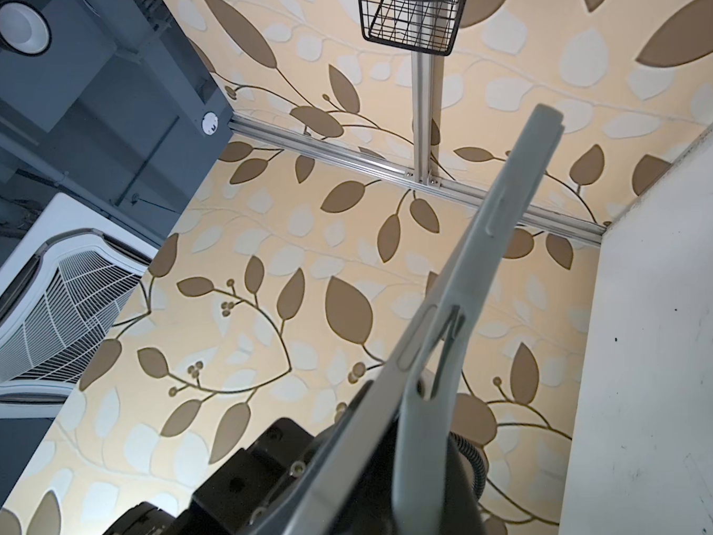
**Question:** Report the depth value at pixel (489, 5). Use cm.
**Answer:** Roughly 43.6 cm from the viewpoint.

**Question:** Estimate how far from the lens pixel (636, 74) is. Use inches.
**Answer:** 16.3 in from the camera.

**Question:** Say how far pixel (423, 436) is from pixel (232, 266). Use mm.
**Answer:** It comes to 845 mm.

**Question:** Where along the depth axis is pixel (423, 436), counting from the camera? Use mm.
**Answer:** I'd estimate 76 mm.

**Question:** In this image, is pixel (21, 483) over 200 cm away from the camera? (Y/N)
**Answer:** N

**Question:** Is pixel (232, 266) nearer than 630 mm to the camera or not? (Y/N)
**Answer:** N

